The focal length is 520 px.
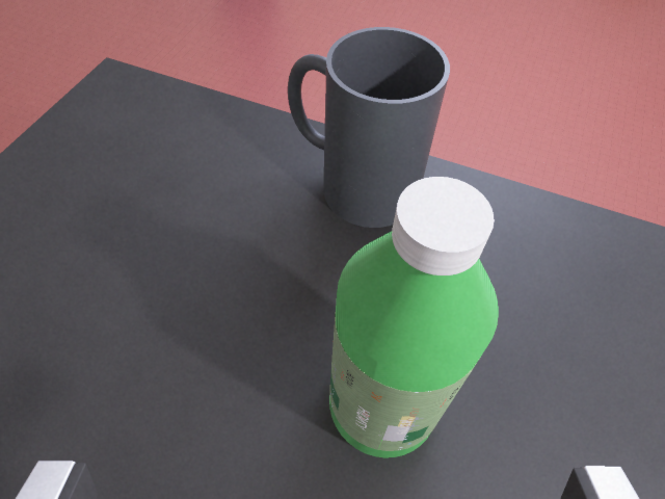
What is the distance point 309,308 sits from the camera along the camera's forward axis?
0.340m

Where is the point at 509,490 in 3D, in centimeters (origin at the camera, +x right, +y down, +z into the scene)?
(9.5, 13.0, 28.0)

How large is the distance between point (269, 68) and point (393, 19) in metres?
0.480

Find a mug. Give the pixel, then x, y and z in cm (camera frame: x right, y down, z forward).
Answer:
(369, 127), at (2.1, -7.1, 30.3)

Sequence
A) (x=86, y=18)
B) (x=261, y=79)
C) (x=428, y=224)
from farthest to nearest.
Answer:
(x=86, y=18) → (x=261, y=79) → (x=428, y=224)

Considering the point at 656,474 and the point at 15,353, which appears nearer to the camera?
the point at 656,474

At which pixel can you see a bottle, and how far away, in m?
[411,318], 0.177 m

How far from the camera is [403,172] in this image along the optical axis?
336mm

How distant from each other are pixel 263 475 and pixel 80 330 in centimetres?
14.8

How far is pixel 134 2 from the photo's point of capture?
68.72 inches

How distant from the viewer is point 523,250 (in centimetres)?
37.1

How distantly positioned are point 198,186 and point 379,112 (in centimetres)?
16.8

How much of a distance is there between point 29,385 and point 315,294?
178 millimetres

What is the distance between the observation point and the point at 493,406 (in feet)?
1.003

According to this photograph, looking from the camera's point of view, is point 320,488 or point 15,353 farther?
point 15,353

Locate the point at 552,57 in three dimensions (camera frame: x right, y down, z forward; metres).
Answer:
(0.692, -0.603, 1.635)

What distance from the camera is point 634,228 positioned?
1.266 feet

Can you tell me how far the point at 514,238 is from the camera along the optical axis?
377 mm

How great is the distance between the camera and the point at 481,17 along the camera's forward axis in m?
1.755
